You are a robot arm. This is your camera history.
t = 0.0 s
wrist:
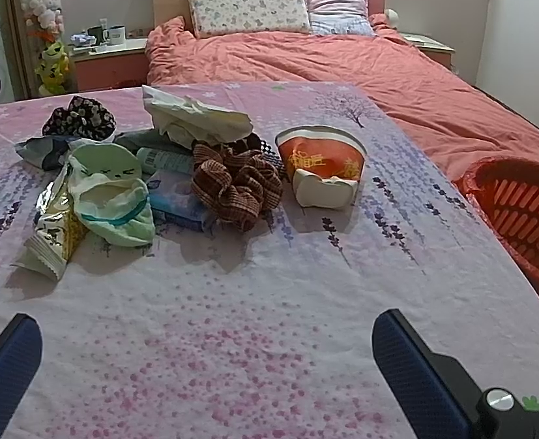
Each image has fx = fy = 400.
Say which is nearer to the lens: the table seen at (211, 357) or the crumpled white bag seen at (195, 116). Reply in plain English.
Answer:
The nearer to the camera, of the table seen at (211, 357) and the crumpled white bag seen at (195, 116), is the table.
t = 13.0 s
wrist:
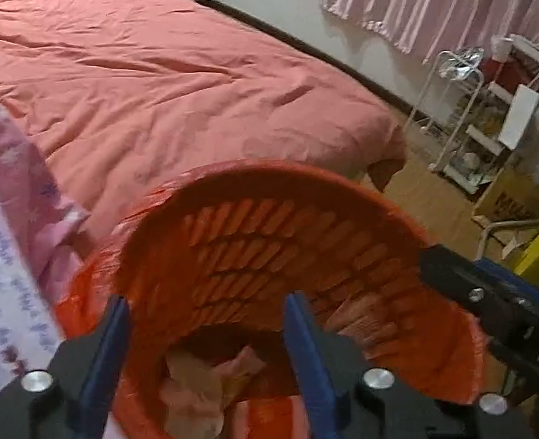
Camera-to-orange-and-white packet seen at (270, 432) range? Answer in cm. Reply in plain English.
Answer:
Looking through the camera, the orange-and-white packet seen at (270, 432) is about 39.2 cm away.
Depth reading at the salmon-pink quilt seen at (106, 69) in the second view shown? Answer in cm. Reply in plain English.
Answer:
From the lens, the salmon-pink quilt seen at (106, 69) in the second view shown is about 87.7 cm away.
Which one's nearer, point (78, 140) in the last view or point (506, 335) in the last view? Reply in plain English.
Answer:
Measured from the camera, the closer of point (78, 140) in the last view and point (506, 335) in the last view is point (506, 335) in the last view.
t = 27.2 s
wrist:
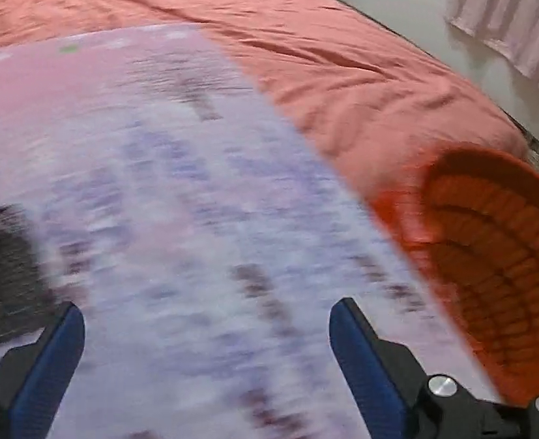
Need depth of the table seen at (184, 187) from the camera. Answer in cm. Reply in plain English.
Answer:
The table seen at (184, 187) appears at a camera distance of 22.8 cm.
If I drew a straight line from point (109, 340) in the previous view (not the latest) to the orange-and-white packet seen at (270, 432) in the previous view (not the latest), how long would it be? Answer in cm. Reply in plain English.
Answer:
distance from point (109, 340) in the previous view (not the latest) to the orange-and-white packet seen at (270, 432) in the previous view (not the latest) is roughly 36.4 cm
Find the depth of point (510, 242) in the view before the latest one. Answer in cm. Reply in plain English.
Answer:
From where the picture was taken, point (510, 242) in the view before the latest one is about 154.7 cm away.
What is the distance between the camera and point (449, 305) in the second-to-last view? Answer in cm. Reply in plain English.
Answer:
Along the camera's viewing axis, point (449, 305) in the second-to-last view is 28.9 cm out.
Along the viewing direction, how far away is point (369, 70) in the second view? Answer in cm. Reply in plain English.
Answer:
In camera coordinates, point (369, 70) in the second view has a depth of 231.1 cm.
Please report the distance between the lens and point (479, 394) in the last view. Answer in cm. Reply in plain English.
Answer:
Point (479, 394) in the last view appears at a camera distance of 17.9 cm.
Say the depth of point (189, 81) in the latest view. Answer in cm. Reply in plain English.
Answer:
The depth of point (189, 81) in the latest view is 31.1 cm.
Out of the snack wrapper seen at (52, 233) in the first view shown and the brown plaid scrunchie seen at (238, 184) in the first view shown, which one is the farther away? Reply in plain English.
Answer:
Between the snack wrapper seen at (52, 233) in the first view shown and the brown plaid scrunchie seen at (238, 184) in the first view shown, the greater distance from the camera belongs to the brown plaid scrunchie.
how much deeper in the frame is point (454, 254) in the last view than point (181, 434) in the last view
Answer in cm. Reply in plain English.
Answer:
The front-to-back separation from point (181, 434) in the last view back to point (454, 254) in the last view is 29.8 cm.
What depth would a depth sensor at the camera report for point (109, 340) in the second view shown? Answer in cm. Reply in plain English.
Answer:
The photo places point (109, 340) in the second view shown at a depth of 9.1 cm.
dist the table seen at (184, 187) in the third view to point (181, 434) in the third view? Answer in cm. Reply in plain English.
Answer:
Measured in 3D, the distance from the table seen at (184, 187) in the third view to point (181, 434) in the third view is 13.8 cm.
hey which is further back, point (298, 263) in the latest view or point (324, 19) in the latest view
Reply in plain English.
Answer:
Of point (298, 263) in the latest view and point (324, 19) in the latest view, the one farther from the camera is point (324, 19) in the latest view.
